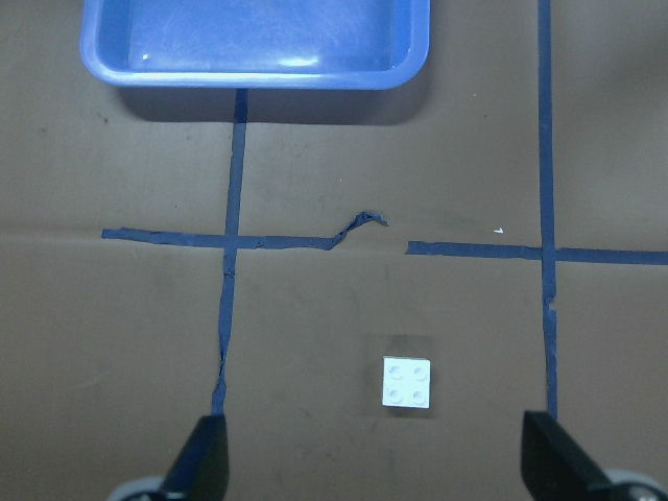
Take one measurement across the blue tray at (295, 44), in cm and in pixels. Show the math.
Real span ≈ 26.1 cm
Edge pixels: (80, 44), (428, 44)
Apparent span = 428 − 80 = 348 px
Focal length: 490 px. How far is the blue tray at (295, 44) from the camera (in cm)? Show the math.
Depth = focal length × real span ÷ apparent span = 490 × 26.1 ÷ 348 = 36.8 cm
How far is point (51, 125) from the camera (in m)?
0.39
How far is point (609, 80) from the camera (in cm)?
37.7
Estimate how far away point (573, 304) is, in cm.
35.4
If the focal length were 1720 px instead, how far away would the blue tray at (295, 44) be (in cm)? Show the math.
Depth = focal length × real span ÷ apparent span = 1720 × 26.1 ÷ 348 = 129.0 cm
